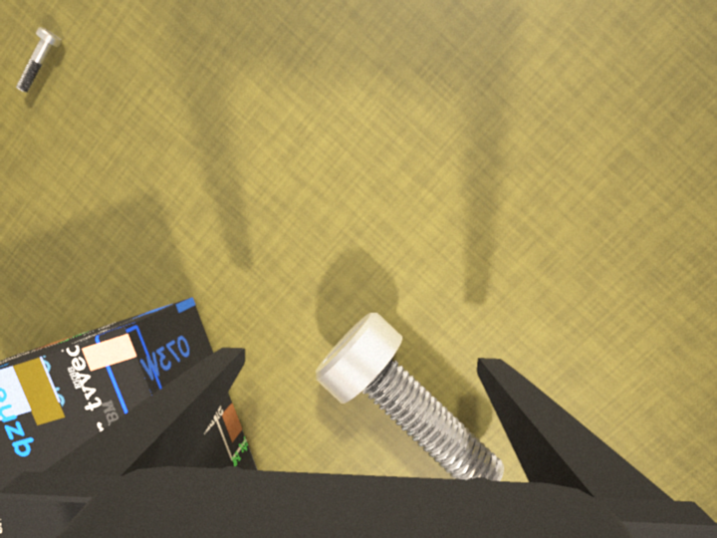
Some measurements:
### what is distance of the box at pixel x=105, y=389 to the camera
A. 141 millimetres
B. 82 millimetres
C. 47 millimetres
A. 141 millimetres

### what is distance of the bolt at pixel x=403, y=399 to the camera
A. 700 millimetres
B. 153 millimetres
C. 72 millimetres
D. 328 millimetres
B. 153 millimetres

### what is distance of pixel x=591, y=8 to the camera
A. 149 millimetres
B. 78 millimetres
A. 149 millimetres

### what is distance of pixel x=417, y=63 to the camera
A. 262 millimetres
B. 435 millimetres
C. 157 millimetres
C. 157 millimetres

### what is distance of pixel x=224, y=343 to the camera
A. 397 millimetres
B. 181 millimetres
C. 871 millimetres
B. 181 millimetres

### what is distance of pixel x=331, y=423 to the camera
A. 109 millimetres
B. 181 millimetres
B. 181 millimetres

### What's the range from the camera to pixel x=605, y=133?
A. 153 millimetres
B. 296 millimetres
A. 153 millimetres

